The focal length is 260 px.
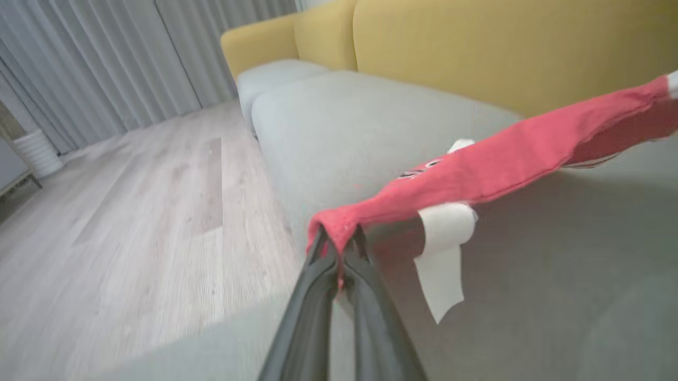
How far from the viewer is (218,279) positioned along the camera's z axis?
832 millimetres

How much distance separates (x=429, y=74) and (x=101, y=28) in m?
3.36

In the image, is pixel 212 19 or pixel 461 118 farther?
pixel 212 19

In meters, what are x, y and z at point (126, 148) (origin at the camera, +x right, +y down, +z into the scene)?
(-1.987, -0.498, 2.357)

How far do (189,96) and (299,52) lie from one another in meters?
1.57

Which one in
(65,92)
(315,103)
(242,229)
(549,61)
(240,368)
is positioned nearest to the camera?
(240,368)

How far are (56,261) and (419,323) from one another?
1.60 metres

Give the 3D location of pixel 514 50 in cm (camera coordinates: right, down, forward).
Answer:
(41.2, -35.9, 59.1)

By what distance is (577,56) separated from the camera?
0.48m

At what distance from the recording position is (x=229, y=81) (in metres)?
3.10

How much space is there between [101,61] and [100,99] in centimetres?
39.7

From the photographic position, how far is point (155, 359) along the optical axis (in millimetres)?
259

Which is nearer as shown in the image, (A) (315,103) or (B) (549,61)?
(B) (549,61)

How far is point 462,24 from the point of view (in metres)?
0.70

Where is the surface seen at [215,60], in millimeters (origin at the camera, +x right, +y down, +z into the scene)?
(-1432, -1650, 2951)

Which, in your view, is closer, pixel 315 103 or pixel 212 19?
pixel 315 103

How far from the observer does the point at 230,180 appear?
1.39 meters

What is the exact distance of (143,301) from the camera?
0.81m

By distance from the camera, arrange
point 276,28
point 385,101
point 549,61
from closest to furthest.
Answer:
point 549,61 < point 385,101 < point 276,28

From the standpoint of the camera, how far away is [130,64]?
2666 millimetres

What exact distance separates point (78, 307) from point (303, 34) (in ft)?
7.06

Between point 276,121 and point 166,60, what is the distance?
286.4cm

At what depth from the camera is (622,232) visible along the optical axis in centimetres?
24.1
